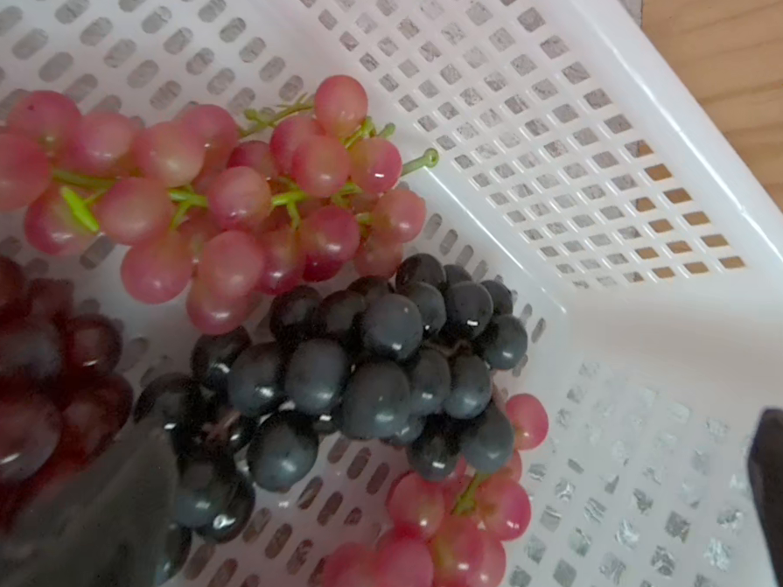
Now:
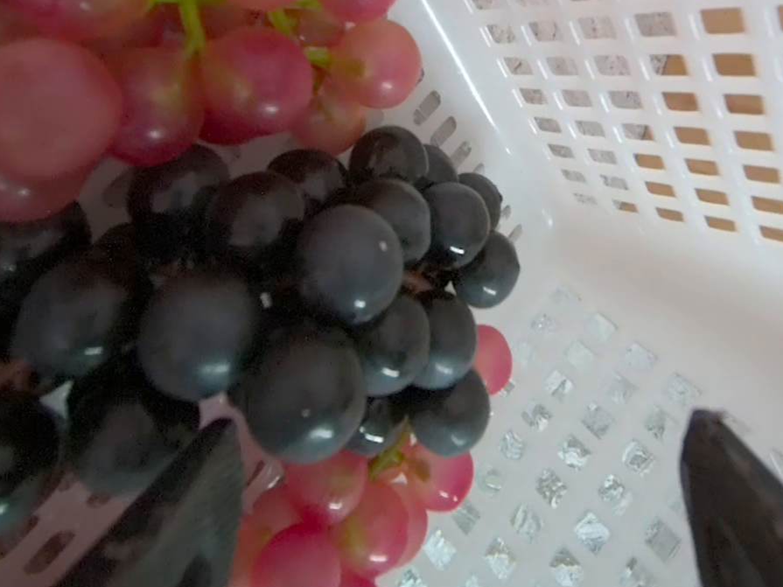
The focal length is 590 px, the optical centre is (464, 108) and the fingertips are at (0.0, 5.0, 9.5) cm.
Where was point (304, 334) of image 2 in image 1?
[369, 364]
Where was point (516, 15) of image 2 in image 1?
[485, 166]
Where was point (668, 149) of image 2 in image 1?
[607, 230]
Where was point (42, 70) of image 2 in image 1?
[229, 246]
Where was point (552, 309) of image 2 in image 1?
[582, 381]
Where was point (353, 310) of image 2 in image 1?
[394, 350]
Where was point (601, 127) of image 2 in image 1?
[563, 225]
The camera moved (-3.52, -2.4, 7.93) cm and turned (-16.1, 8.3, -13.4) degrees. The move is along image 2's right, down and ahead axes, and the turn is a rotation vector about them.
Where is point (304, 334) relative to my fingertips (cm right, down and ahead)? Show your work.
Match in image 1: (369, 364)
Lens distortion: small
Corrected for the turn = (369, 364) rotated by (16.1, -8.3, 13.4) degrees = (252, 154)
Parallax in y = 154 − 334 = -180 px
Pixels from centre = 154 − 108 = 46 px
Depth = (focal length × move down − pixels from centre × move ahead) ÷ parallax = (590 × (-2.4) − 46 × 7.93) ÷ (-180) = (-1416 − 364.78) ÷ (-180) = -1780.78 ÷ (-180) = 9.9 cm
Right of the camera ≈ -2.7 cm
Down from the camera ≈ 3.5 cm
Offset = (right, down, depth) − fingertips = (-2.7, 3.5, 9.9) − (0.0, 5.0, 9.5) = (-2.7, -1.5, 0.4) cm
Between the fingers? maybe
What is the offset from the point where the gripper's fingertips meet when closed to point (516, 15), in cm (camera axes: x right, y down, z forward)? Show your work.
Match in image 1: (485, 166)
Lens distortion: small
Corrected for the turn = (485, 166) rotated by (16.1, -8.3, 13.4) degrees = (405, -7)
Parallax in x = 405 − 516 = -111 px
Pixels from centre = 405 − 464 = -59 px
Depth = (focal length × move right − pixels from centre × move ahead) ÷ parallax = (590 × (-3.52) − (-59) × 7.93) ÷ (-111) = (-2076.8 − (-467.87)) ÷ (-111) = -1608.93 ÷ (-111) = 14.5 cm
Right of the camera = (x − centre x) × depth ÷ focal length = (516 − 464) × 14.5 ÷ 590 = 1.3 cm
Down from the camera = (y − centre y) × depth ÷ focal length = (15 − 108) × 14.5 ÷ 590 = -2.3 cm
Offset = (right, down, depth) − fingertips = (1.3, -2.3, 14.5) − (0.0, 5.0, 9.5) = (1.3, -7.3, 5.0) cm
Between the fingers? no
